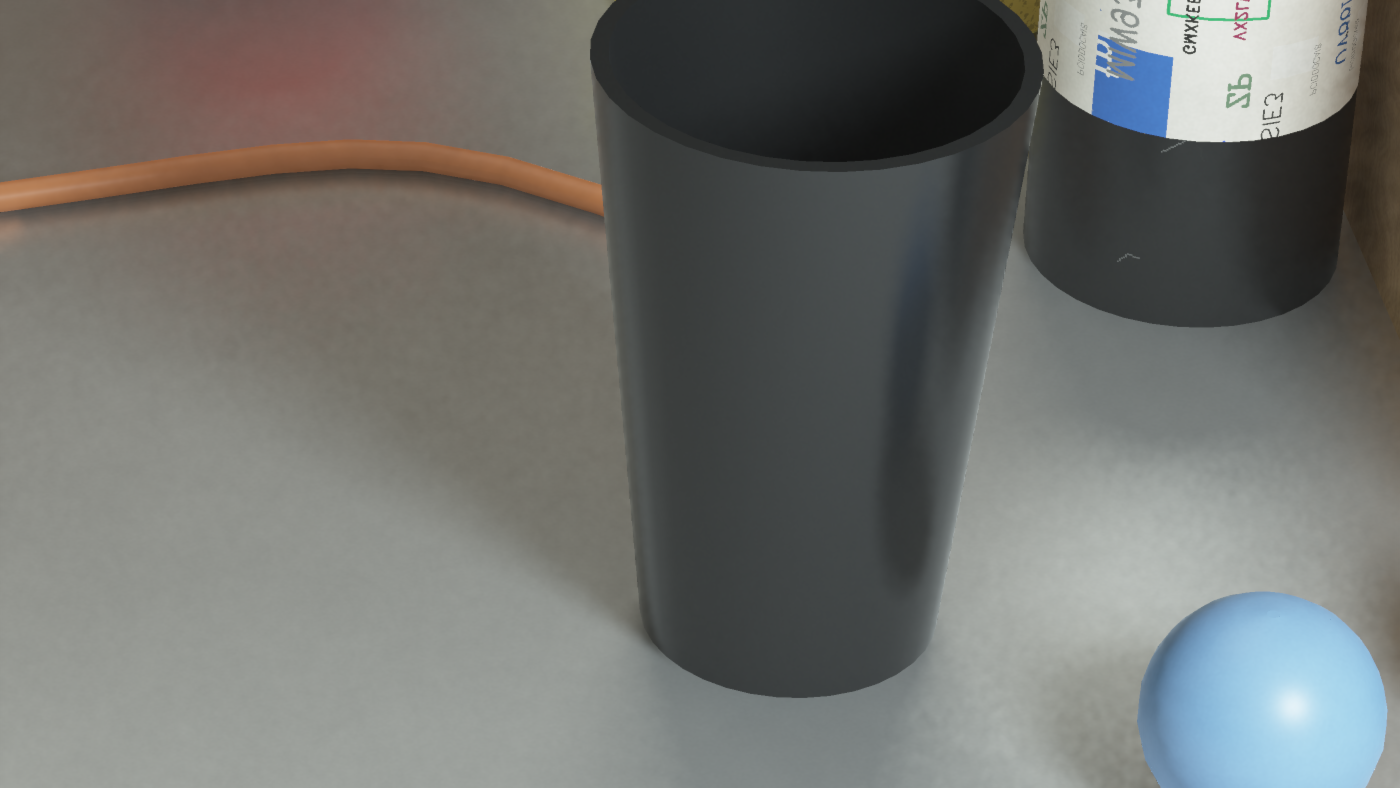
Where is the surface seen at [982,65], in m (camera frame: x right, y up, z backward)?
(0.046, 0.054, -0.866)

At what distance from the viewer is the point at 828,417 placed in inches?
33.33

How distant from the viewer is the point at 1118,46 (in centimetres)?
95.9

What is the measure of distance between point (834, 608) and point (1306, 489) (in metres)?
0.111

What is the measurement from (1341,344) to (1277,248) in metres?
0.021

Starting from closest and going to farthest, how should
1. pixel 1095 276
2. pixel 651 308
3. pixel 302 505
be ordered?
pixel 651 308 < pixel 302 505 < pixel 1095 276

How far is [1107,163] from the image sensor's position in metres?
0.973

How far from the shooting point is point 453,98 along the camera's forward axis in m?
1.048

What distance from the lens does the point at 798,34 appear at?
2.888ft

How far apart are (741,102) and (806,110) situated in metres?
0.011

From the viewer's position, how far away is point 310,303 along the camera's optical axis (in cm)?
98.2

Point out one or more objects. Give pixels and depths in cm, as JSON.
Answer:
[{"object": "ball", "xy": [1262, 698], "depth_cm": 83.1}]

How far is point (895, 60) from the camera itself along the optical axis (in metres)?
0.879

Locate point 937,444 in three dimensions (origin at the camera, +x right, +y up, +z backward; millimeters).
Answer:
(39, -8, -862)

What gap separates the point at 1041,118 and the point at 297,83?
15.7 centimetres

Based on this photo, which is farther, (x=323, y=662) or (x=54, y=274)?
(x=54, y=274)

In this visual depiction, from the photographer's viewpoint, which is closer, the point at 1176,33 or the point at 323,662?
the point at 323,662

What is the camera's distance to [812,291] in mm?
830
